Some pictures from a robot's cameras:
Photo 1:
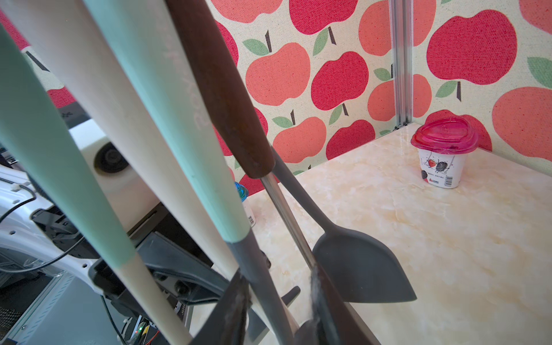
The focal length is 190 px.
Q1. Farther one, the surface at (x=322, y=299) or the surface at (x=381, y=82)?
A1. the surface at (x=381, y=82)

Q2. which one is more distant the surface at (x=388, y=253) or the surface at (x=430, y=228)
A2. the surface at (x=430, y=228)

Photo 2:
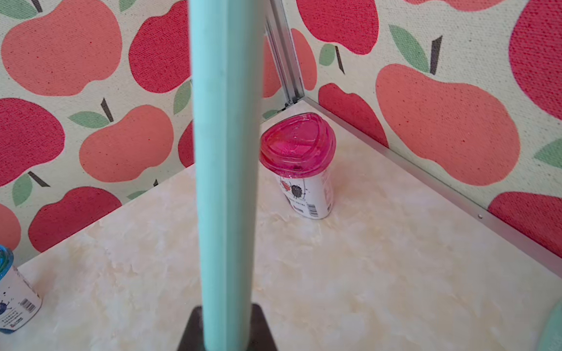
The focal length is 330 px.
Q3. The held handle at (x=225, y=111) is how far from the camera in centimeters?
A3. approx. 5.0 cm

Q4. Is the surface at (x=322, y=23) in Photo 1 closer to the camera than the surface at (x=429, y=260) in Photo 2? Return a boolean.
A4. false

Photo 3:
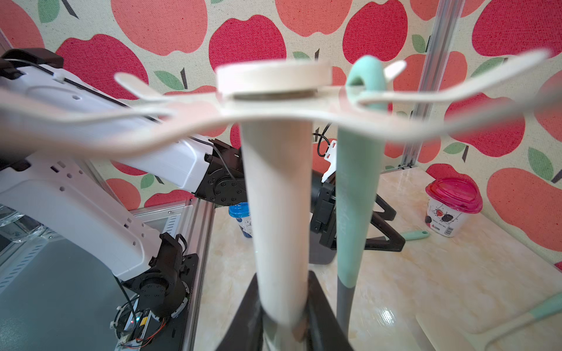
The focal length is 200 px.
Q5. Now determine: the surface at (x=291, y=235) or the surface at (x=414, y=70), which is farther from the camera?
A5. the surface at (x=414, y=70)

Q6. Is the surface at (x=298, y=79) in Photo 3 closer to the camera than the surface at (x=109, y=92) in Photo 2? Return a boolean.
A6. true

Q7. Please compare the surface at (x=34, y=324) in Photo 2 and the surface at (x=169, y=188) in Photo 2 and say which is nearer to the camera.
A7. the surface at (x=34, y=324) in Photo 2

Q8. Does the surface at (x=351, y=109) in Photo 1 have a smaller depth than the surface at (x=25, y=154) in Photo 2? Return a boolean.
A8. false

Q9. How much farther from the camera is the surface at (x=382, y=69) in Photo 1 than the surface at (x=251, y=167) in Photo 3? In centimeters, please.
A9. 53.6 cm

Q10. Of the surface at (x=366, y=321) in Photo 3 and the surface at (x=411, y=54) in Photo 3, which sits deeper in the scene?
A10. the surface at (x=411, y=54) in Photo 3

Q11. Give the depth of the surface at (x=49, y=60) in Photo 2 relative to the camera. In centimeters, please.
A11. approx. 45.9 cm

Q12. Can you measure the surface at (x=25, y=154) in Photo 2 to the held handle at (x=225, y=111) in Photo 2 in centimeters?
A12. approx. 64.4 cm

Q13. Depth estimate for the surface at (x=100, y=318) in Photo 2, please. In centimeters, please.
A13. approx. 42.9 cm

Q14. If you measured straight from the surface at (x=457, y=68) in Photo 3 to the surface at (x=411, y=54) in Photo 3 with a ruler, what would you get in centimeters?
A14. approx. 12.4 cm

